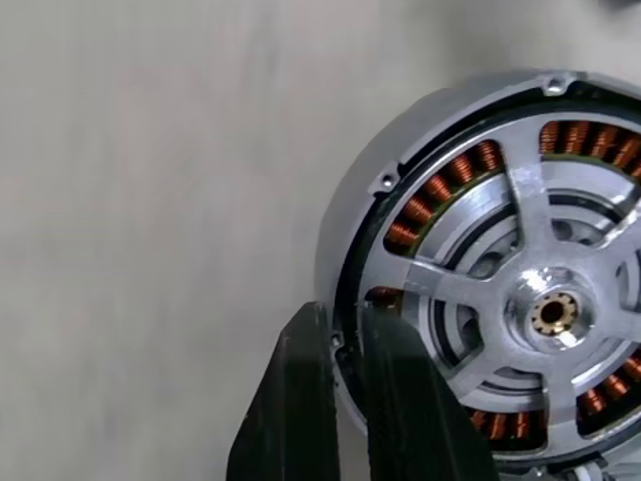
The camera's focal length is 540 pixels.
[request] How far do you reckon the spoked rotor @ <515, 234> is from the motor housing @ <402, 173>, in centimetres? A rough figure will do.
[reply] Approximately 2 cm.
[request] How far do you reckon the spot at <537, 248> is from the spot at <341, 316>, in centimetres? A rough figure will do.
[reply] Approximately 4 cm.
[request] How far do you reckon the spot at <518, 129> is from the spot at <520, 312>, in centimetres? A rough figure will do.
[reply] Approximately 3 cm.
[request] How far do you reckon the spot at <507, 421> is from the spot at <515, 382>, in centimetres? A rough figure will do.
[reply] Approximately 1 cm.
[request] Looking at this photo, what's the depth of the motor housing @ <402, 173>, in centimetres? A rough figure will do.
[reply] It's roughly 10 cm from the lens.
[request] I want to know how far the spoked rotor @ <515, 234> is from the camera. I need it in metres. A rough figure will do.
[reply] Looks like 0.10 m.
